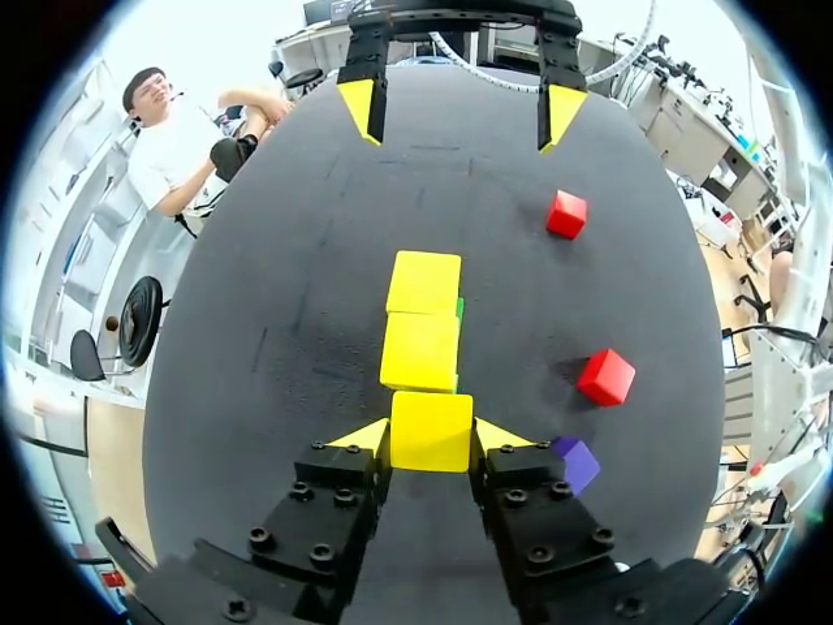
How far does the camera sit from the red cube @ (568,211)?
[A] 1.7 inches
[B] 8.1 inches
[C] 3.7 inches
B
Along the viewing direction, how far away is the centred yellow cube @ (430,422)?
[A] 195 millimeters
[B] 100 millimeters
B
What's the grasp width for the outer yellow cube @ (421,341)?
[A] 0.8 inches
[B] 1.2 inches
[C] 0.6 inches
B
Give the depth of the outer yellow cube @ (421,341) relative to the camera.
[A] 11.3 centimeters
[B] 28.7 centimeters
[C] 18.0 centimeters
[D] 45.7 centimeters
A
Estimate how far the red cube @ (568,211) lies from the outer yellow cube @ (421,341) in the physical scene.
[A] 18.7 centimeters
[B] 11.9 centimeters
A
